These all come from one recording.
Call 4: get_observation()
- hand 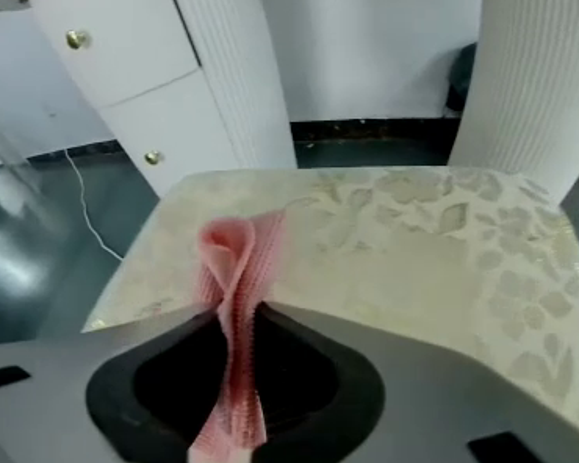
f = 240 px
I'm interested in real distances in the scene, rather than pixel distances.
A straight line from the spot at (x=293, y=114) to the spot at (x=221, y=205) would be 754mm long.
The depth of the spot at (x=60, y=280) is 738mm.
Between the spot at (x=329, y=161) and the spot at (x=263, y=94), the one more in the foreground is the spot at (x=263, y=94).
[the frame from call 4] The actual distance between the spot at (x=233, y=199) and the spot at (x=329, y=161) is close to 728mm.
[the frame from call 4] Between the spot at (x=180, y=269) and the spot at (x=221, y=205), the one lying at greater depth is the spot at (x=221, y=205).
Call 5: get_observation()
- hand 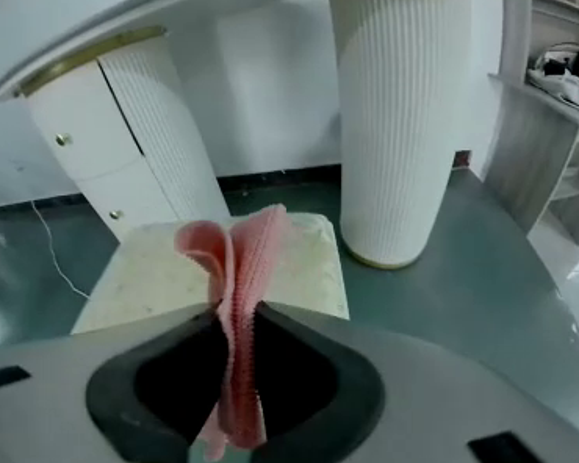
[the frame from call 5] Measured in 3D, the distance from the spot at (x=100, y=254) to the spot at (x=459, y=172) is 1714mm.
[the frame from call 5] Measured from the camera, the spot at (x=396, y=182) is 513mm away.
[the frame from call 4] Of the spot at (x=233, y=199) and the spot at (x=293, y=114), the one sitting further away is the spot at (x=293, y=114).
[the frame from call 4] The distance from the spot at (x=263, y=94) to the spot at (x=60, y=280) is 1119mm.
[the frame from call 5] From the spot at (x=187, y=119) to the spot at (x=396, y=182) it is 537mm.
